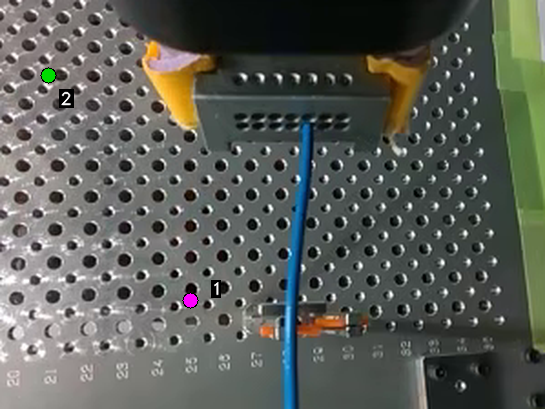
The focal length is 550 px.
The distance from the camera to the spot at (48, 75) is 361mm.
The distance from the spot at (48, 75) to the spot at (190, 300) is 171mm.
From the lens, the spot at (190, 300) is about 348mm away.
